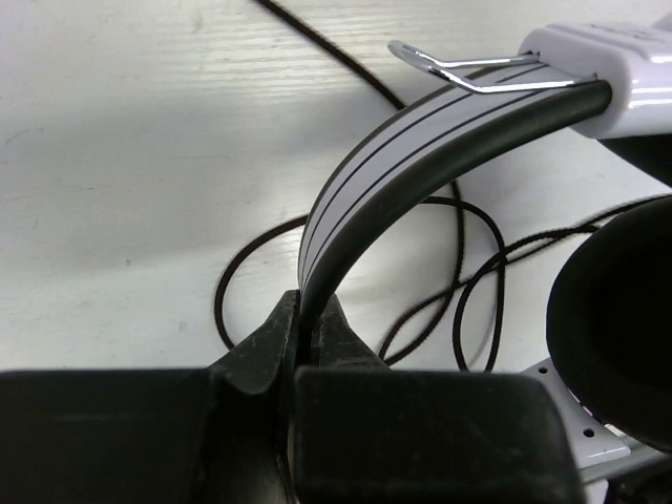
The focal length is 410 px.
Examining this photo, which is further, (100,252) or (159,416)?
(100,252)

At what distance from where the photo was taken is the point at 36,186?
0.187 m

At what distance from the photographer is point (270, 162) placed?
8.36 inches

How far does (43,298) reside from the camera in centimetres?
20.3

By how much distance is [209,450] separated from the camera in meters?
0.042

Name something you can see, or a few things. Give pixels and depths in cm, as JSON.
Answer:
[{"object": "white striped headband", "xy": [420, 137], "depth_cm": 9.7}]

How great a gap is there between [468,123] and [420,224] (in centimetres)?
16.3

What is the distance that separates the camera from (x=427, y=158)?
3.49 inches

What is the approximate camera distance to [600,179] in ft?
0.905

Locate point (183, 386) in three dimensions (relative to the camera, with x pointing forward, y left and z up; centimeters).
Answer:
(3.6, 1.3, -1.1)

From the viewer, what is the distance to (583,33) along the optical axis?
9.2 cm

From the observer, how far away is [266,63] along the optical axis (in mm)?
196

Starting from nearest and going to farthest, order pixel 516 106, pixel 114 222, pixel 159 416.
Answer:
pixel 159 416 → pixel 516 106 → pixel 114 222

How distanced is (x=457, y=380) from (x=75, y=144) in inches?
8.12

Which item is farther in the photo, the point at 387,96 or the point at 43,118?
the point at 387,96

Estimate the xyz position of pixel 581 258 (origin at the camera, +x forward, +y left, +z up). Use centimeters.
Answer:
(17.9, -11.1, -0.1)

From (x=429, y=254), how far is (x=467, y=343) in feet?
0.262

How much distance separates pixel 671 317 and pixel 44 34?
0.271 metres
